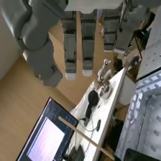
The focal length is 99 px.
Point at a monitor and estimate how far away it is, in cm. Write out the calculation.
Pixel: (47, 134)
Opposite edges: (32, 128), (67, 147)
Apparent size = √((67 - 32)² + (147 - 128)²) = 40 px
Real size ≈ 33.2 cm
Depth = focal length · real size / apparent size = 99 · 33.2 / 40 = 82.2 cm
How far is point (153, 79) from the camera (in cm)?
28.7
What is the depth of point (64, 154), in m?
0.895
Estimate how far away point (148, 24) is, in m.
1.978
